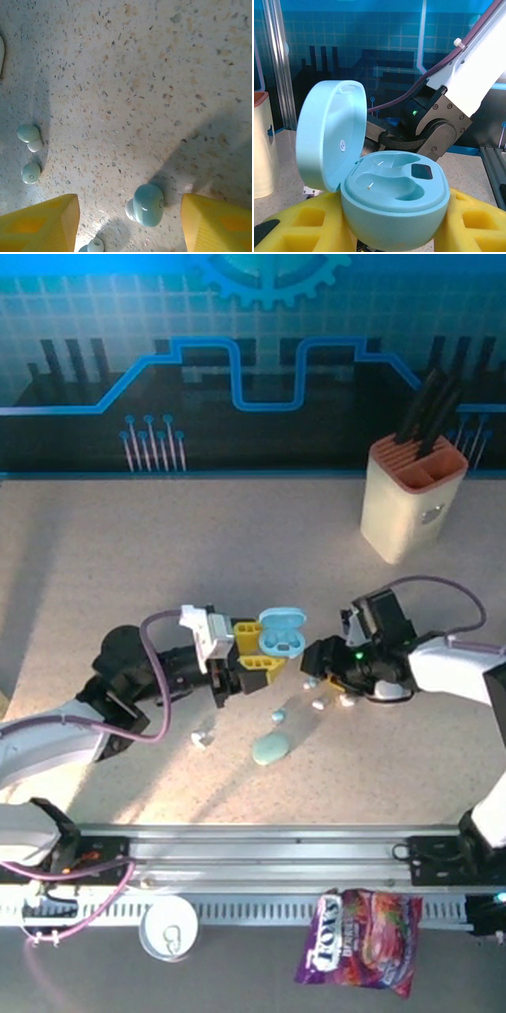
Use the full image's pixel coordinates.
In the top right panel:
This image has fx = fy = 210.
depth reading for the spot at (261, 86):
72cm
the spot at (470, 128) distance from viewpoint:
66cm
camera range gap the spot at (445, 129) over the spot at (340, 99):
13cm
